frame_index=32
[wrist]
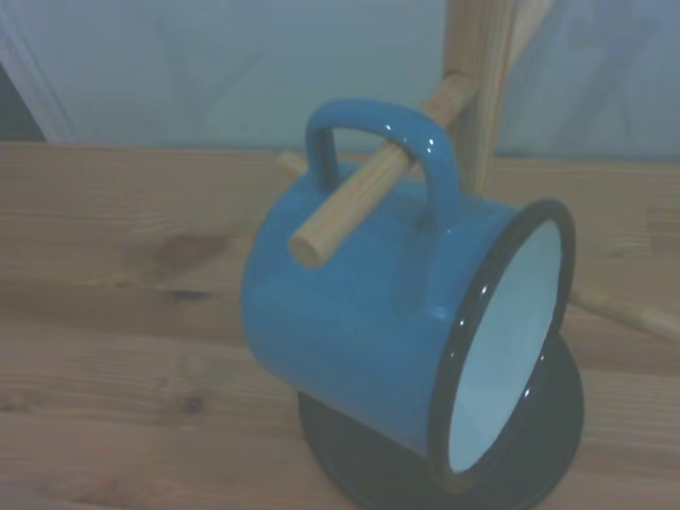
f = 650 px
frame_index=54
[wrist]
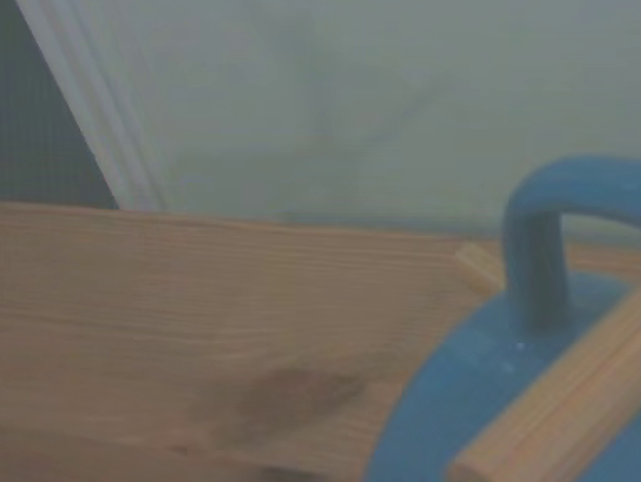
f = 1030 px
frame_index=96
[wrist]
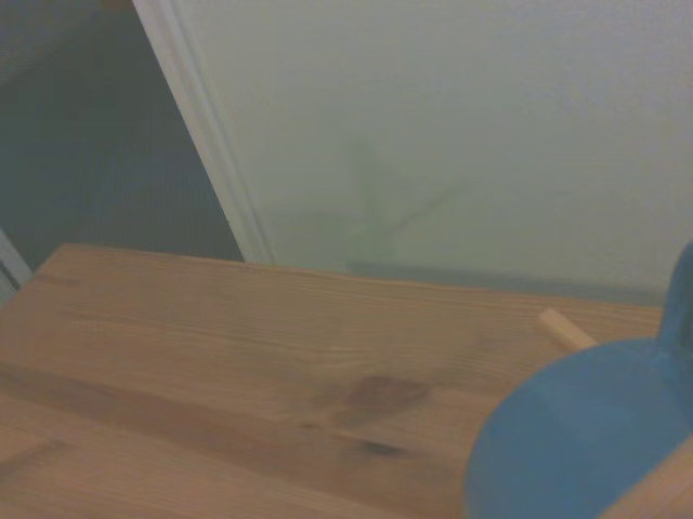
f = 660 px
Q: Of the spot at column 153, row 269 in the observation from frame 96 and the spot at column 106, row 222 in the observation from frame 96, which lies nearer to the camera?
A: the spot at column 153, row 269 in the observation from frame 96
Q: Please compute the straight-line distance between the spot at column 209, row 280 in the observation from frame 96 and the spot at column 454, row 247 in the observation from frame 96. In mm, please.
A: 400 mm
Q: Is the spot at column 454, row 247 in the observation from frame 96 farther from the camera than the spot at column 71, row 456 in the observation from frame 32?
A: yes
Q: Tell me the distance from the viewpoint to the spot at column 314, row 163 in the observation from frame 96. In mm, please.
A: 840 mm
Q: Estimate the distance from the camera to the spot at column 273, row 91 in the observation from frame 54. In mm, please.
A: 854 mm
